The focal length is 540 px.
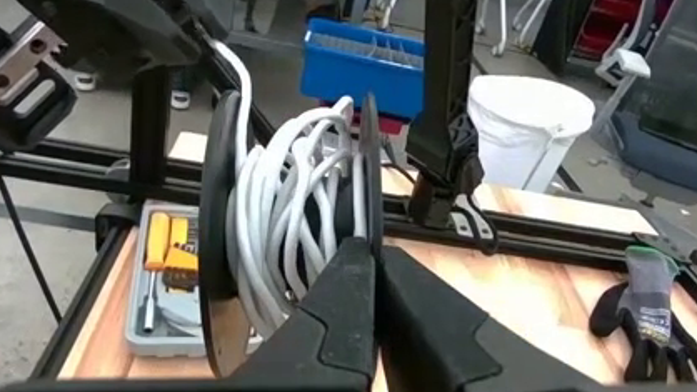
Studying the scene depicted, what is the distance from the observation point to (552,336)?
60.8 cm

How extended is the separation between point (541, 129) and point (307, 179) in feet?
5.577

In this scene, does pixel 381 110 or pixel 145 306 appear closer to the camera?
pixel 145 306

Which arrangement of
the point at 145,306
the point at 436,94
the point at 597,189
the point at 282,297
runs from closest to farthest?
the point at 282,297
the point at 145,306
the point at 436,94
the point at 597,189

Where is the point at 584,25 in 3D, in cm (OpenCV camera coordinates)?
(181.7, -131.6, 417.8)

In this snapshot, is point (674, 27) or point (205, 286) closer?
point (205, 286)

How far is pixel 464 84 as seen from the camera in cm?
58.9

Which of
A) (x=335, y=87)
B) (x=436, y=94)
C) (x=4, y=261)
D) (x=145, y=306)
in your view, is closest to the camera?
(x=145, y=306)

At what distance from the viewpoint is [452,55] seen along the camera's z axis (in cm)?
54.6

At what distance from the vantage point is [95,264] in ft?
1.756

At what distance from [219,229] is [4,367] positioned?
55.59 inches

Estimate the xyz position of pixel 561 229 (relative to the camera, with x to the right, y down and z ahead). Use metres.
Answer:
(0.295, 0.046, 0.767)

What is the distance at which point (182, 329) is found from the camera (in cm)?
47.3

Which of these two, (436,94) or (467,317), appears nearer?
(467,317)

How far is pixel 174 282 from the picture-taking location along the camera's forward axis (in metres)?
0.514

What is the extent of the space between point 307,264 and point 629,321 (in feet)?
2.083

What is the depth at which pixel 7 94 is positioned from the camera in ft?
0.677

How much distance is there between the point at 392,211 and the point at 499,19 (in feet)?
14.504

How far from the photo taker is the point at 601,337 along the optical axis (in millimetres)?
624

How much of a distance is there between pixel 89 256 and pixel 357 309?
5.551 feet

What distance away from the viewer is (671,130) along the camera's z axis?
211.9 cm

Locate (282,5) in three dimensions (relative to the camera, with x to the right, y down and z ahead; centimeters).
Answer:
(-39.0, -111.8, 311.1)

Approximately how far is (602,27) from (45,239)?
4.163 meters
